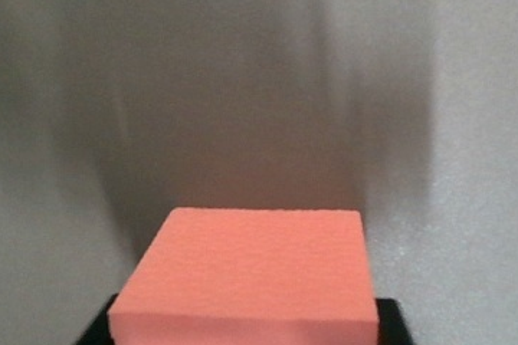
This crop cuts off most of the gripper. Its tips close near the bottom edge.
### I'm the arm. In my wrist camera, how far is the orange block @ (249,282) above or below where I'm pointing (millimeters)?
28 millimeters up

